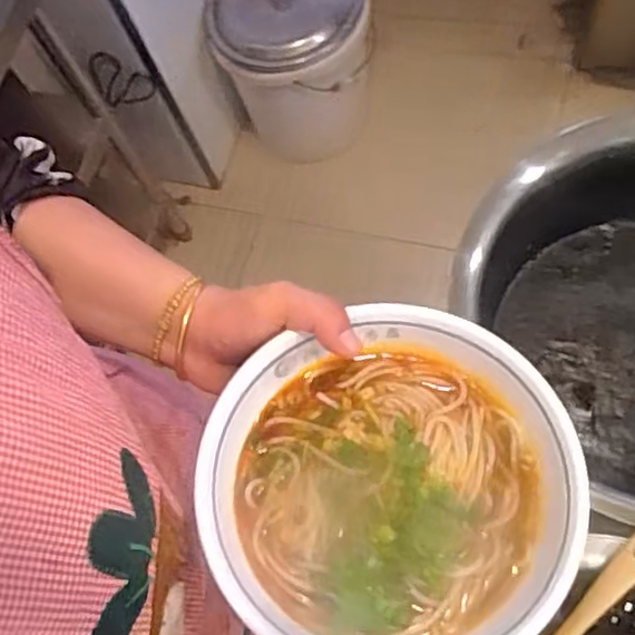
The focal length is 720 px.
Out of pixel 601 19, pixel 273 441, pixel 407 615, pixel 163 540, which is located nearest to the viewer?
pixel 163 540

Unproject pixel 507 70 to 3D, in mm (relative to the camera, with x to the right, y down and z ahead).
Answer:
(417, -541, 1635)

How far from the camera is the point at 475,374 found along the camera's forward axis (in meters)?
0.412

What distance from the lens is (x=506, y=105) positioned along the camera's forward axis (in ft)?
5.426

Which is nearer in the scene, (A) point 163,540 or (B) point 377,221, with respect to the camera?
(A) point 163,540

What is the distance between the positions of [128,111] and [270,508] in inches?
44.56

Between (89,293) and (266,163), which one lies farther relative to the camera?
(266,163)

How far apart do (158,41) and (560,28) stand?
888 mm

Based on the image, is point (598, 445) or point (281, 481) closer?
point (281, 481)

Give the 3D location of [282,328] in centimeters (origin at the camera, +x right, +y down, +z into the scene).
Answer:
(-2.0, 0.6, 39.7)

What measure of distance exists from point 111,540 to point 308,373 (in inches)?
7.07

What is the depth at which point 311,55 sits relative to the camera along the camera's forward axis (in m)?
1.332

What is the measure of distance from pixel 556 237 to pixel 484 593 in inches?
14.79

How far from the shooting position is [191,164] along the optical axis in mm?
1567

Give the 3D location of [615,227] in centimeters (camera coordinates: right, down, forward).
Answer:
(26.1, -7.8, 64.8)

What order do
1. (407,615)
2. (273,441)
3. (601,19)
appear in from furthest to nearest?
(601,19) → (273,441) → (407,615)

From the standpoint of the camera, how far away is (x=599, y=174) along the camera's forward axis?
61.0 cm

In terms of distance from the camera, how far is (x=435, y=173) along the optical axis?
1.587 m

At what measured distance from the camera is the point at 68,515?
0.254m

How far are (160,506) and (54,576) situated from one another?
0.079 m

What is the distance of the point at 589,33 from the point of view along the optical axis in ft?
5.169

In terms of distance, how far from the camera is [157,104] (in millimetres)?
1384

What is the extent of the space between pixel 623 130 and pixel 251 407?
370mm
